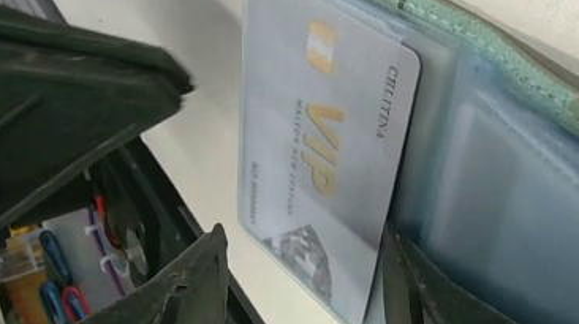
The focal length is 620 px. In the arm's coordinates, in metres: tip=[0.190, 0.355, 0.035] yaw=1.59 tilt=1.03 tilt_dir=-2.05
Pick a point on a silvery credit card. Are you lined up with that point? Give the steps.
Silvery credit card: at (331, 73)
Where the gripper would land, going straight down: (351, 229)
Error right in the image ≈ -0.004 m
Error up in the image ≈ 0.040 m
Image right, in the arm's axes = (cos(yaw), sin(yaw)) = (cos(1.59), sin(1.59)) = (-0.019, 1.000)
Image up, in the arm's axes = (-sin(yaw), cos(yaw)) = (-1.000, -0.019)
Move = error right · image right + error up · image up = -0.004 · (-0.019, 1.000) + 0.040 · (-1.000, -0.019) = (-0.040, -0.005) m
New position = tip + move = (0.190, 0.355) + (-0.040, -0.005) = (0.150, 0.350) m
Length of the move = √((-0.040)² + (-0.005)²) = 0.040 m
Lined up (within 0.02 m)? 0.040 ≥ 0.02, so no
